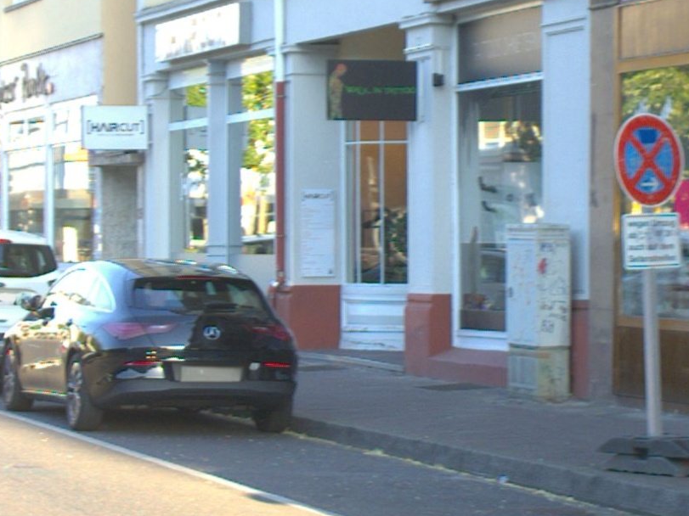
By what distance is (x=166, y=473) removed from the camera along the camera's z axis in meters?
19.7

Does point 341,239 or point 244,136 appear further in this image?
point 244,136

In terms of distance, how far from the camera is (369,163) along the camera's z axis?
33520 millimetres

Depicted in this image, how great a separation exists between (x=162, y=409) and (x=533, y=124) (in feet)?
22.5

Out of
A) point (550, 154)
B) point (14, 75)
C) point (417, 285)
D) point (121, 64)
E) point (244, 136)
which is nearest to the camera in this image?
point (550, 154)

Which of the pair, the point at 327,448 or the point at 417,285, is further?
the point at 417,285

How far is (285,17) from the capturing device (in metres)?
34.7

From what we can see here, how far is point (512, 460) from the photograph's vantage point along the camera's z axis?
2024 cm

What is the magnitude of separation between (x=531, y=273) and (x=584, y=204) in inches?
131

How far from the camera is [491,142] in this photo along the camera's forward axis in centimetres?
2898

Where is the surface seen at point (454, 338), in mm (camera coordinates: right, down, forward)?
(1086, 786, 28856)

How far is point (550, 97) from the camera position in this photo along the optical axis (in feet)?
101

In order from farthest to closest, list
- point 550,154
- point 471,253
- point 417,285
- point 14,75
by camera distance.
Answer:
point 14,75, point 417,285, point 550,154, point 471,253

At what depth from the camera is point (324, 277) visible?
33.4 meters

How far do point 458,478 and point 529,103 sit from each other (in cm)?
982

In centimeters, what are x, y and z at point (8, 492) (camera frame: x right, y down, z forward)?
(-208, 144, 1795)

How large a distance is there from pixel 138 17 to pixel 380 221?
32.8 feet

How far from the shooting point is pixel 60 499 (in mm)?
17581

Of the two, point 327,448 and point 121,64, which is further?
point 121,64

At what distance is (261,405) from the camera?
24028 mm

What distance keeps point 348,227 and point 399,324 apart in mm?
1309

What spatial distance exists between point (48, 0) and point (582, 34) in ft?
76.5

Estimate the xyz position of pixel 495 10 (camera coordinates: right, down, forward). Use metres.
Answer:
(1.47, -2.39, 28.44)
